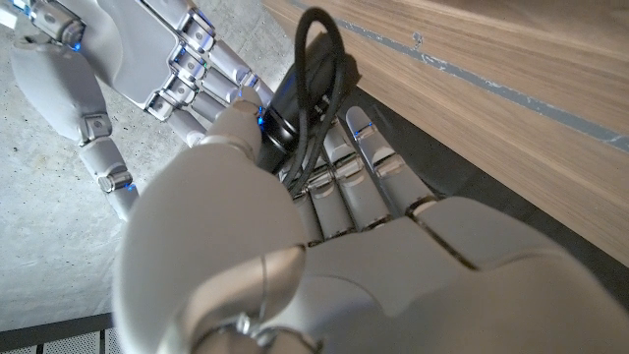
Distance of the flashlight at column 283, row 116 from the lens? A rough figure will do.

Maybe 11 cm.

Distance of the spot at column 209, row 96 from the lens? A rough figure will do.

Maybe 19 cm.

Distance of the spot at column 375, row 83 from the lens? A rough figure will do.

Maybe 48 cm.

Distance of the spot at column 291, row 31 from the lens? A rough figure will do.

Maybe 71 cm.

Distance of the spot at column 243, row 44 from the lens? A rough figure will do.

Maybe 75 cm.

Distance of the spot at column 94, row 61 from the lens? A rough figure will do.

Maybe 16 cm.

